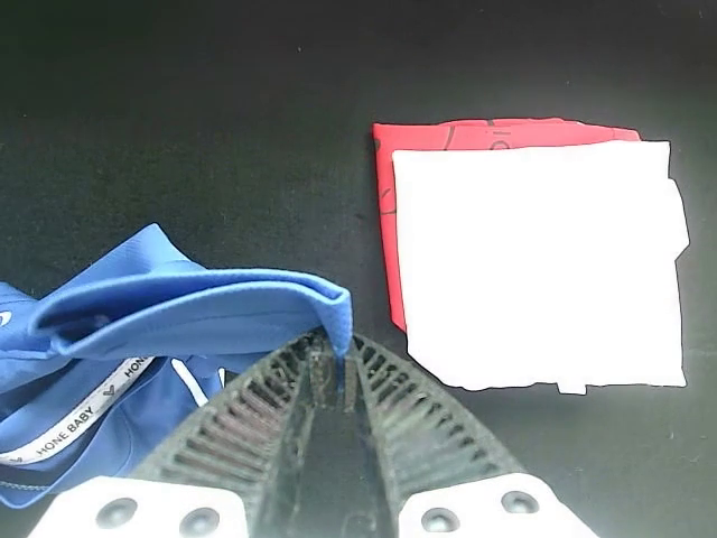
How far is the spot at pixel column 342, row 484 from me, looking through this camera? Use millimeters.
306 mm

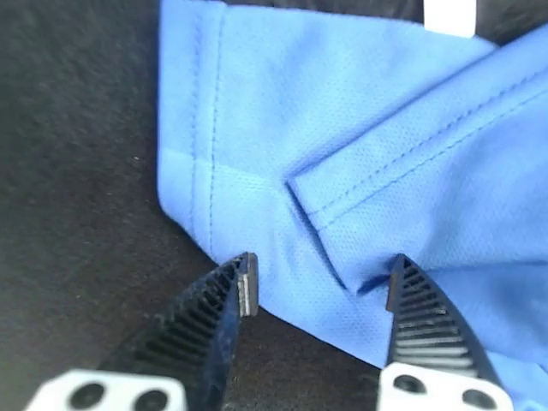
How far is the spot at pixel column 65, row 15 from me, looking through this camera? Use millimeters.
122 mm

